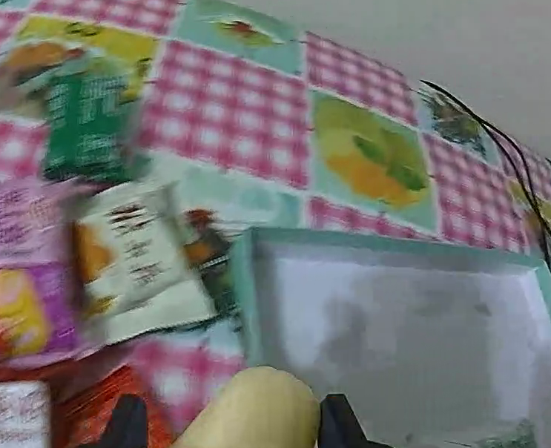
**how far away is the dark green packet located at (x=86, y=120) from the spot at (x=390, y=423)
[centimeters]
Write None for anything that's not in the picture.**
About 25.3 cm.

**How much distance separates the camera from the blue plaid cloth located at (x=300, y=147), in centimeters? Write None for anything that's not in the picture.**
None

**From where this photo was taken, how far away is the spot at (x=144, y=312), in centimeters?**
About 21.5 cm from the camera.

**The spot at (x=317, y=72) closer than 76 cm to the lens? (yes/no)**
yes

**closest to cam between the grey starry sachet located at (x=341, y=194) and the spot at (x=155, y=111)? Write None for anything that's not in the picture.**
None

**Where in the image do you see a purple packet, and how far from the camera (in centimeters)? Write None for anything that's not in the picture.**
(x=15, y=284), 17.3 cm

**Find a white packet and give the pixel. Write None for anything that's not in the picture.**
(x=142, y=261)

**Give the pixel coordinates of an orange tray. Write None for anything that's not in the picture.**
None

